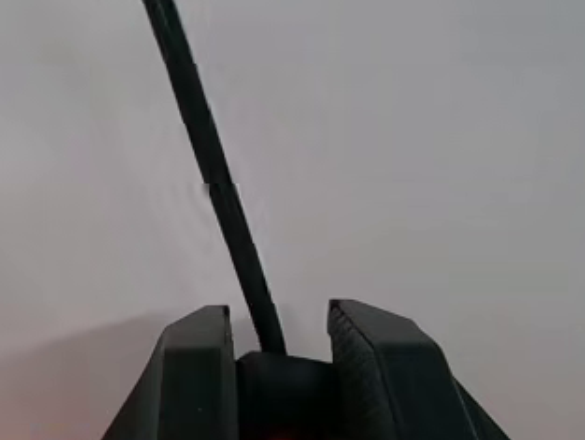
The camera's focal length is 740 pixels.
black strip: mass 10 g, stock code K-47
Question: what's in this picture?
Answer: A thin black cord-like strip runs down at a slant between two dark gripper fingers, against a plain pale grey background.

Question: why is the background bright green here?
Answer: It isn't green, it's a pale grey.

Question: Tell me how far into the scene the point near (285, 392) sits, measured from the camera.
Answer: 8.8cm

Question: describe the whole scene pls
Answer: Two black gripper fingers come up from the bottom edge with a gap between them. A long, thin black strip slants from the top edge down to the gap, and its edges look a bit jagged. Behind it is a plain pale grey surface with a faint pinkish tint and a soft shadow at lower left.

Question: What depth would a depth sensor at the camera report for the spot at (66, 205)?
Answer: 11.1cm

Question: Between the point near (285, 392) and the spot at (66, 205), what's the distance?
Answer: 4.7cm

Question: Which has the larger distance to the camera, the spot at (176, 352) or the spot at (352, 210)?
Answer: the spot at (352, 210)

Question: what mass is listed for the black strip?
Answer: It's listed at 10 g.

